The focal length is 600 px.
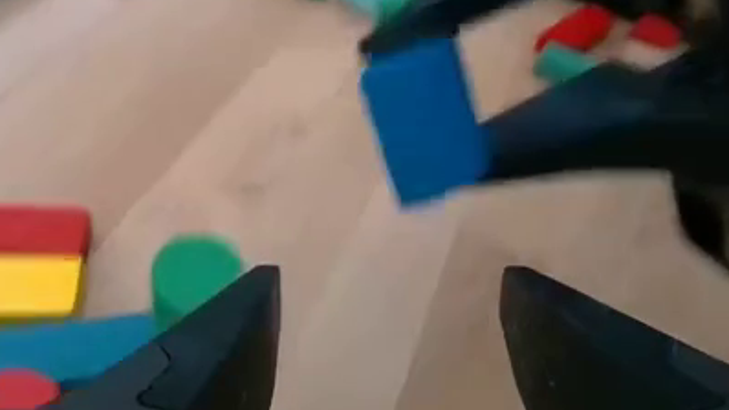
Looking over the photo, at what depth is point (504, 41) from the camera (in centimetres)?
42.5

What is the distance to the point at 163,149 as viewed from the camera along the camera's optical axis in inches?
11.46

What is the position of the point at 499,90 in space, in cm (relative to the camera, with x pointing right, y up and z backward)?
(8.6, 7.4, -38.8)

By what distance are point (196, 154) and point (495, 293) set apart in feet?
0.53

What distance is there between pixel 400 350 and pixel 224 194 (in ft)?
0.36

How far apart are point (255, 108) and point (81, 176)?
0.10 m

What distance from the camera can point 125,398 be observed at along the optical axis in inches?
2.39

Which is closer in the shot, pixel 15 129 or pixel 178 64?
pixel 15 129

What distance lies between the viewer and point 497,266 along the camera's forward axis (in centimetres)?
29.4

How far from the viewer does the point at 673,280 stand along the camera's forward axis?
0.32 metres

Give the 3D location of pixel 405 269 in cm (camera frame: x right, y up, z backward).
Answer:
(1.9, -3.0, -28.0)

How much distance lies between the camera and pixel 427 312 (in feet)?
0.88

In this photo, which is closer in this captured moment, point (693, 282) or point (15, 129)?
point (15, 129)

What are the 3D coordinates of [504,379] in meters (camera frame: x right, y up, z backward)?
(0.059, -0.074, -0.256)

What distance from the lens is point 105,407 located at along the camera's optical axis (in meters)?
0.06

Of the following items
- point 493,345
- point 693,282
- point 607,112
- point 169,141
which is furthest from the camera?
point 693,282

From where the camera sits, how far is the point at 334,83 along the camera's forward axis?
35.3 centimetres

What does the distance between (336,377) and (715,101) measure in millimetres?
164

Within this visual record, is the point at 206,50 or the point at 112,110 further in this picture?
the point at 206,50

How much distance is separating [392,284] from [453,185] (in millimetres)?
155

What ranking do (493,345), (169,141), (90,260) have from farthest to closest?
(169,141) > (493,345) > (90,260)

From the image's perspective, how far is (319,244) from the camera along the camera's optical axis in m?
0.28
